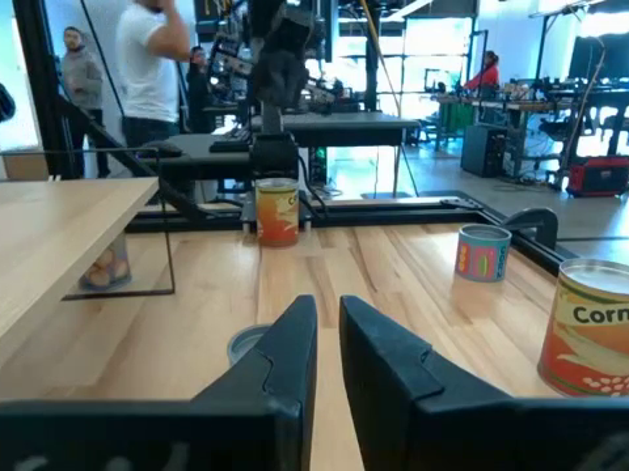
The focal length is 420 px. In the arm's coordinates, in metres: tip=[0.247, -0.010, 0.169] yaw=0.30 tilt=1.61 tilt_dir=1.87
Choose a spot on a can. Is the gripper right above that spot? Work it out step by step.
Can: pixel (607, 296)
Going straight down, the gripper lands: below the image
Error right in the image ~ 0.222 m
Error up in the image ~ 0.182 m
Image right, in the arm's axes = (cos(yaw), sin(yaw)) = (cos(0.30), sin(0.30)) = (0.955, 0.296)
Image up, in the arm's axes = (-sin(yaw), cos(yaw)) = (-0.296, 0.955)
Move = error right * image right + error up * image up = 0.222 * (0.955, 0.296) + 0.182 * (-0.296, 0.955) = (0.158, 0.240) m
Goal = tip + move = (0.247, -0.010) + (0.158, 0.240) = (0.405, 0.230) m
Length of the move = sqrt(0.158**2 + 0.240**2) = 0.287 m
Lined up (within 0.02 m)? 0.287 >= 0.02, so no
